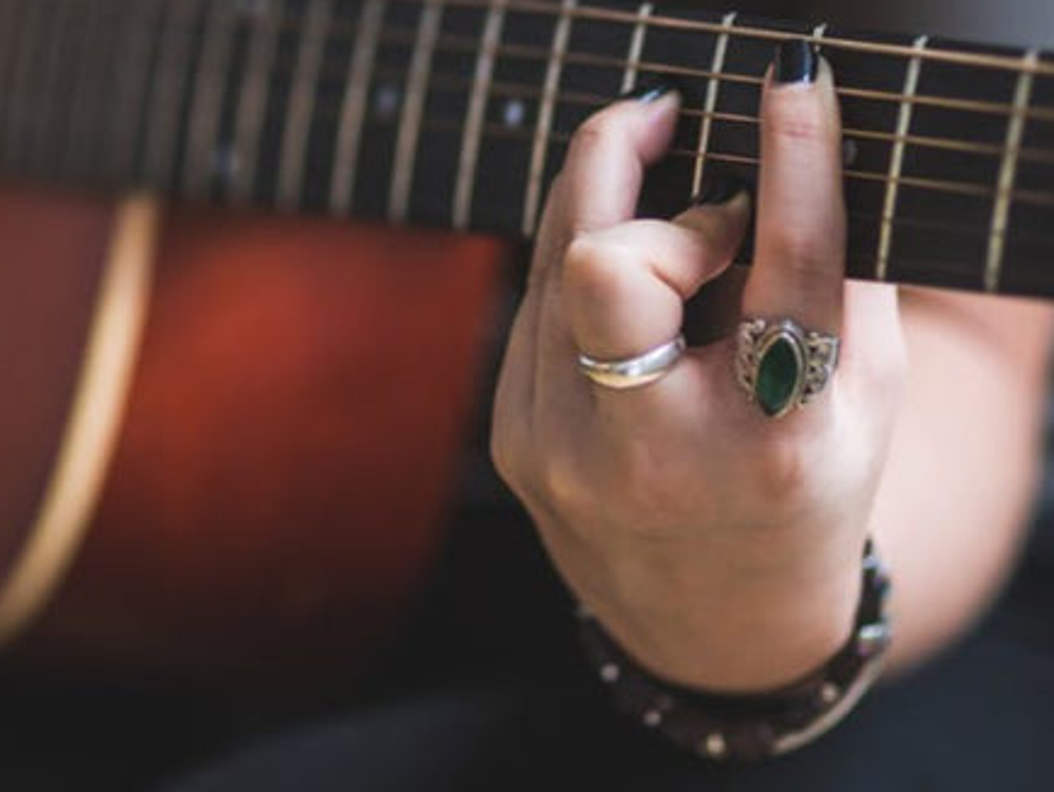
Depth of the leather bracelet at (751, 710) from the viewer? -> About 0.715 m
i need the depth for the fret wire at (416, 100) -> About 0.736 m
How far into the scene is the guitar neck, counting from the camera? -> About 0.696 m
